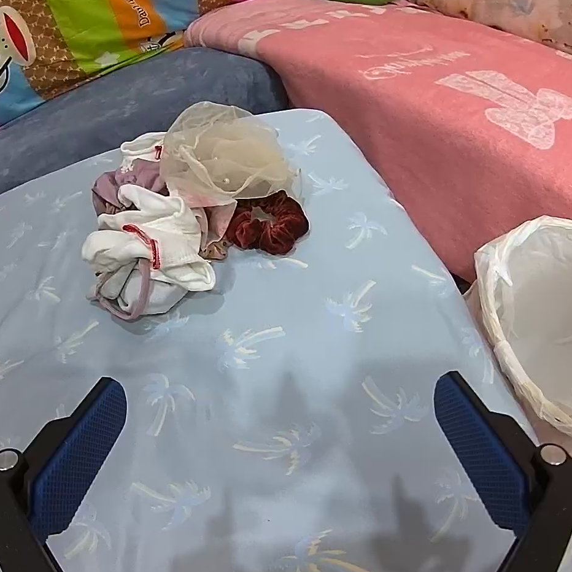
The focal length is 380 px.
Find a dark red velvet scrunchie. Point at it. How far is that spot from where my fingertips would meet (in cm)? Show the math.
Where the fingertips would meet: pixel (280, 367), depth ~ 13.1 cm
Dark red velvet scrunchie: pixel (270, 224), depth ~ 35.5 cm
Forward = object depth - fingertip depth = 35.5 - 13.1 = 22.4 cm
Right of the fingertips ~ -1.0 cm
Down from the fingertips ~ -7.7 cm
Straight-line distance = sqrt(forward**2 + right**2 + down**2) = sqrt(22.4**2 + (-1.0)**2 + (-7.7)**2) = 23.7 cm
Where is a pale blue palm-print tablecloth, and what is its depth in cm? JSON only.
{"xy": [212, 334], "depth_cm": 30.3}
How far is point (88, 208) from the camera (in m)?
0.442
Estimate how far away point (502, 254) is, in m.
0.310
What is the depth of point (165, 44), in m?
0.947
